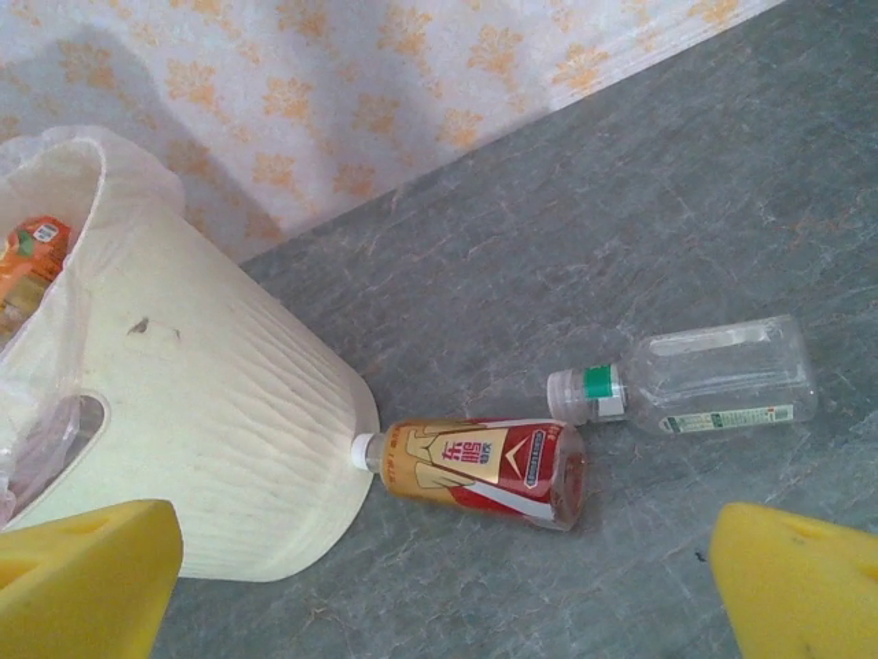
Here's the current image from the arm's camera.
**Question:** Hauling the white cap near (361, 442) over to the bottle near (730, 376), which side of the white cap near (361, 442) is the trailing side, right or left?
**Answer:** Left

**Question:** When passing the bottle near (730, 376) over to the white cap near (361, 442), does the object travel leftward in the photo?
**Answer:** Yes

